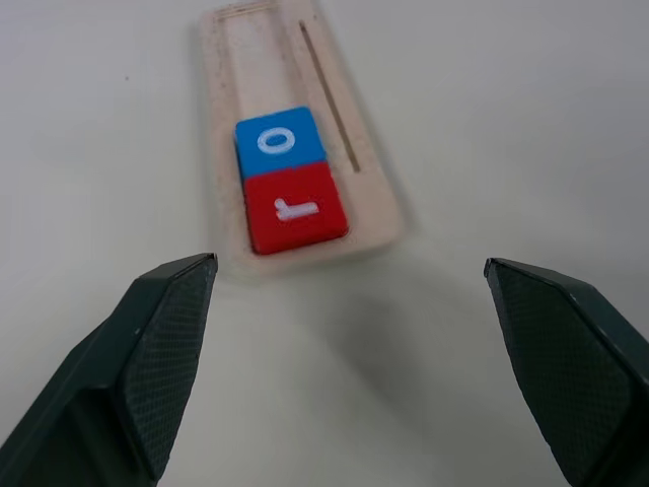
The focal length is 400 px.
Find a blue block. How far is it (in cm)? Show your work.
Pixel: (278, 141)
Edge pixels: (238, 151), (317, 132)
Size in pixels = sqrt((317 - 238)^2 + (151 - 132)^2) = 81 px
Real size ≈ 3.1 cm
Distance from the camera = focal length * real size / size in pixels = 400 * 3.1 / 81 = 15.3 cm
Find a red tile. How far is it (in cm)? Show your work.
Pixel: (294, 205)
Edge pixels: (248, 218), (338, 198)
Size in pixels = sqrt((338 - 248)^2 + (218 - 198)^2) = 92 px
Real size ≈ 3.1 cm
Distance from the camera = focal length * real size / size in pixels = 400 * 3.1 / 92 = 13.5 cm
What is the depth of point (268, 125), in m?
0.155
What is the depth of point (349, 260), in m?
0.136
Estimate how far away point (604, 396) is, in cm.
6.1
